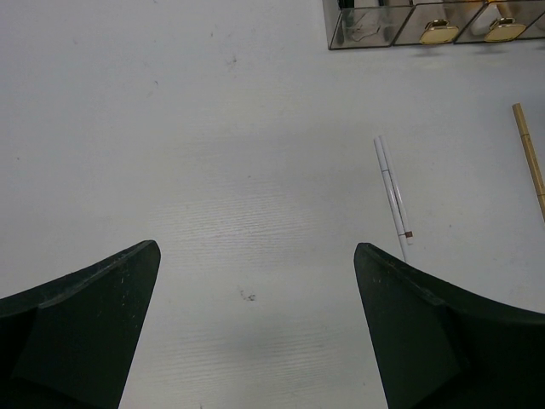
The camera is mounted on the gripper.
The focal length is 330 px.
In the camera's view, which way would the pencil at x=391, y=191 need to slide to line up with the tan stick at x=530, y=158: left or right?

right

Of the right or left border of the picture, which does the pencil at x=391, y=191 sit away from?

left

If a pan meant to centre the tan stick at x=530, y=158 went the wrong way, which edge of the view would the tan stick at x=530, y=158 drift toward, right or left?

right

